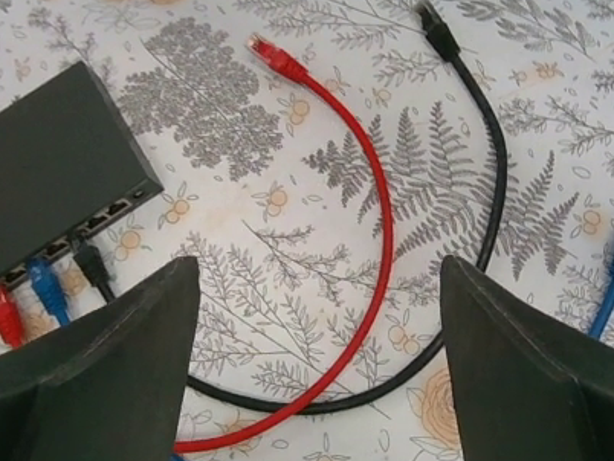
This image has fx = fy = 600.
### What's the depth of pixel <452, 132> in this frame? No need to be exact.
Depth: 0.35m.

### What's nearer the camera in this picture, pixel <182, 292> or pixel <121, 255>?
Pixel <182, 292>.

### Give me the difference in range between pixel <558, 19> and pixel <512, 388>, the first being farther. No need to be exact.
0.27m.

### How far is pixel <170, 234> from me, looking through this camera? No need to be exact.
Roughly 0.37m from the viewpoint.

